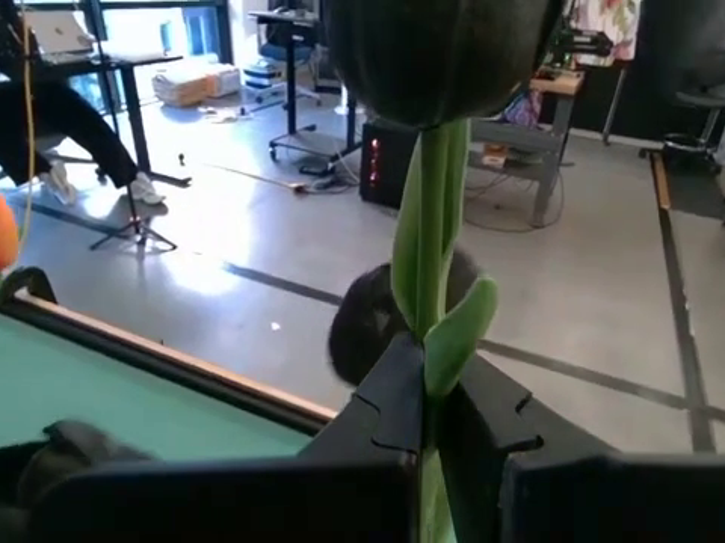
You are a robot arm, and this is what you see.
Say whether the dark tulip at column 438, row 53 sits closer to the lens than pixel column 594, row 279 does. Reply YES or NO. YES
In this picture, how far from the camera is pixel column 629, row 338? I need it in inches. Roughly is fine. 83 in
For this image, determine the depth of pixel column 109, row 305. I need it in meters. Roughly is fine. 2.14 m
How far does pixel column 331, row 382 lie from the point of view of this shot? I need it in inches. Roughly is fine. 70 in
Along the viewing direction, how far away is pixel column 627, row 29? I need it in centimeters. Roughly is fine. 446 cm
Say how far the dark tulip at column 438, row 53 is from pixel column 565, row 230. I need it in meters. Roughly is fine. 3.24 m
